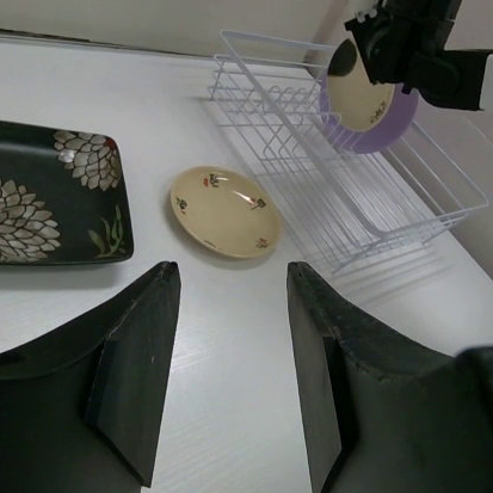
Query: How far across, left or right, is the black flowered plate @ (26, 193) from the jaws?
Result: 0.224 metres left
Query: Is the black flowered plate @ (26, 193) beyond where the jaws end up after a 0.4 metres advance along their pointing direction?
Result: Nope
